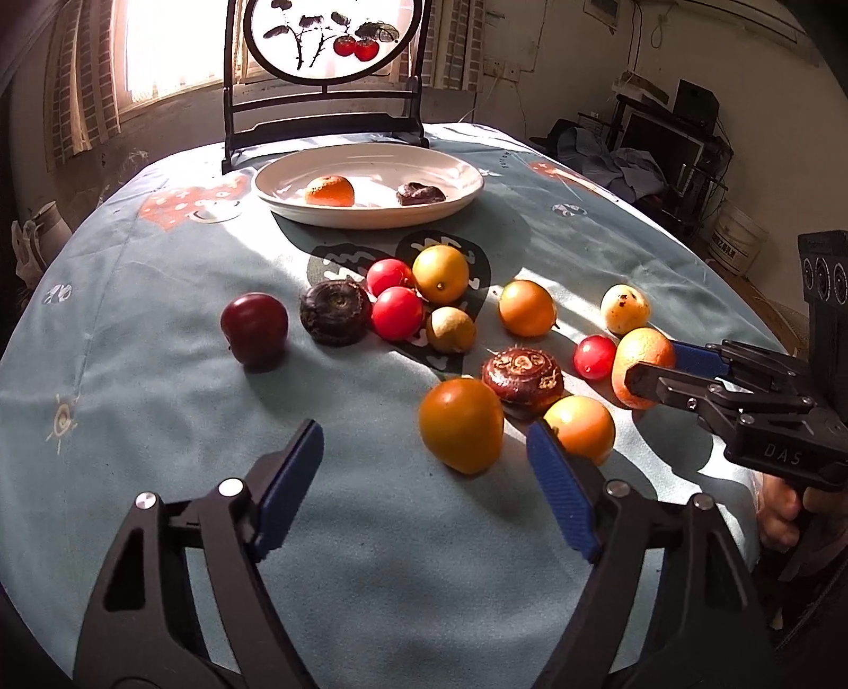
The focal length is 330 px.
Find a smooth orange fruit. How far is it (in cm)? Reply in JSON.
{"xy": [460, 415], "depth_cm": 12.6}
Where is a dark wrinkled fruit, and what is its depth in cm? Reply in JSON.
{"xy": [337, 307], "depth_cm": 18.4}
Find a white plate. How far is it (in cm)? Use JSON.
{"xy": [375, 168], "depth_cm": 39.4}
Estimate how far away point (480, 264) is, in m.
0.264
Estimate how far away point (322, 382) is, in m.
0.166
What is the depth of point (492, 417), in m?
0.130
